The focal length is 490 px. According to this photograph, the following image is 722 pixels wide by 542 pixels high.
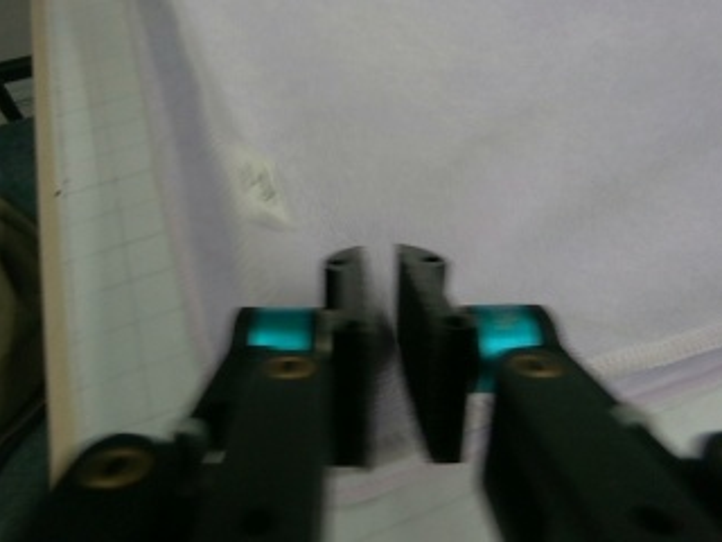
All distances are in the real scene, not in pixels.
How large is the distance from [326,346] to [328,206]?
0.12m

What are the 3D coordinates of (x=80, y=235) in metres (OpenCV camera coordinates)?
(-0.119, -0.015, 0.198)

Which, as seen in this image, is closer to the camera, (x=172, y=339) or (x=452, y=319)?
(x=452, y=319)

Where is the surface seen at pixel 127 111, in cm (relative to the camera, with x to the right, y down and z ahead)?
(-11.9, -8.1, 24.1)

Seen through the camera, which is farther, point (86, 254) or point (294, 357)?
point (86, 254)

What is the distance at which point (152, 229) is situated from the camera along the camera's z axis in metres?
0.20

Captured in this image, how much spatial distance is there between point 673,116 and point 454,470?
192mm

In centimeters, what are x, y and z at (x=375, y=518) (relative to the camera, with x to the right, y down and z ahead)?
(0.4, 7.6, 15.1)

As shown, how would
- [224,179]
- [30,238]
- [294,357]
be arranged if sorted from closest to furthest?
[294,357]
[224,179]
[30,238]

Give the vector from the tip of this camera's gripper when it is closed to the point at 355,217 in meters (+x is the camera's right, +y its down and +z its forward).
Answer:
(-0.004, -0.030, 0.086)

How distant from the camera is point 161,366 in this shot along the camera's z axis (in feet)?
0.54

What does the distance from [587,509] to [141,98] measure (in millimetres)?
263

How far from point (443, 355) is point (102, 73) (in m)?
0.26

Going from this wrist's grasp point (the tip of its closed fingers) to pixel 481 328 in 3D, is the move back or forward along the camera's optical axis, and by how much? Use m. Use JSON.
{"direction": "back", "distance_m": 0.026}

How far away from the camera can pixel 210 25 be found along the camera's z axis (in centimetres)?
25.7

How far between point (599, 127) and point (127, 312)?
21.7 cm

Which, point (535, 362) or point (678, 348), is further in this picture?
point (678, 348)

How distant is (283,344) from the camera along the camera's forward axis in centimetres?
8.3

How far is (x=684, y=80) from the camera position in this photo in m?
0.25

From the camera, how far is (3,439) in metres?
0.23

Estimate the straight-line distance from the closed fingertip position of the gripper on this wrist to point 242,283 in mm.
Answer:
83

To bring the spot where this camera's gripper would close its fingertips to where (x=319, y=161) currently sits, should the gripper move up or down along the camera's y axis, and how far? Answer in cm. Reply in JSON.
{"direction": "up", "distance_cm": 5.6}

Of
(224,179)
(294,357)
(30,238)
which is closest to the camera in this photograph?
(294,357)

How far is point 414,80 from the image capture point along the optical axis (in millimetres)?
241

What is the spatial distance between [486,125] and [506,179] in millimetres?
32

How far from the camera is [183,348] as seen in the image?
169 millimetres

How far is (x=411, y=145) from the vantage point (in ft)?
0.72
